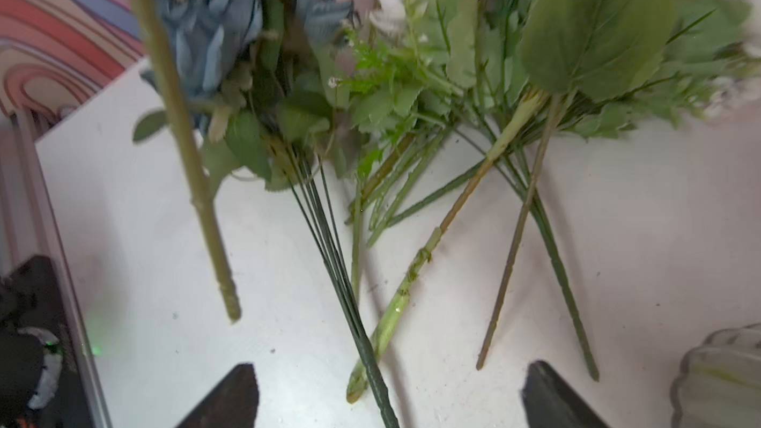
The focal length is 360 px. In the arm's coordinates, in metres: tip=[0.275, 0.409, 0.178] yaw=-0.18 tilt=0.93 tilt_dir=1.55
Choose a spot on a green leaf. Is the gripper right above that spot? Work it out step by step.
Green leaf: at (599, 22)
Going straight down, the gripper lands at: (437, 370)
Gap right in the image: about 0.105 m
Gap up in the image: about 0.158 m
Image right, in the arm's axes = (cos(yaw), sin(yaw)) = (cos(-0.18), sin(-0.18)) = (0.984, -0.179)
Image up, in the arm's axes = (-sin(yaw), cos(yaw)) = (0.179, 0.984)
Move = gap right * image right + gap up * image up = 0.105 * (0.984, -0.179) + 0.158 * (0.179, 0.984) = (0.132, 0.137) m
Goal = tip + move = (0.275, 0.409) + (0.132, 0.137) = (0.407, 0.546) m
Distance to move = sqrt(0.132^2 + 0.137^2) = 0.190 m
Lined up (within 0.02 m)? 0.190 >= 0.02, so no
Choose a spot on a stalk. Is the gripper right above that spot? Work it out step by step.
Stalk: at (556, 101)
Going straight down, the gripper lands at: (437, 370)
Gap right in the image: about 0.084 m
Gap up in the image: about 0.132 m
Image right, in the arm's axes = (cos(yaw), sin(yaw)) = (cos(-0.18), sin(-0.18)) = (0.984, -0.179)
Image up, in the arm's axes = (-sin(yaw), cos(yaw)) = (0.179, 0.984)
Move = gap right * image right + gap up * image up = 0.084 * (0.984, -0.179) + 0.132 * (0.179, 0.984) = (0.106, 0.115) m
Goal = tip + move = (0.275, 0.409) + (0.106, 0.115) = (0.381, 0.524) m
Distance to move = sqrt(0.106^2 + 0.115^2) = 0.156 m
Lined up (within 0.02 m)? 0.156 >= 0.02, so no
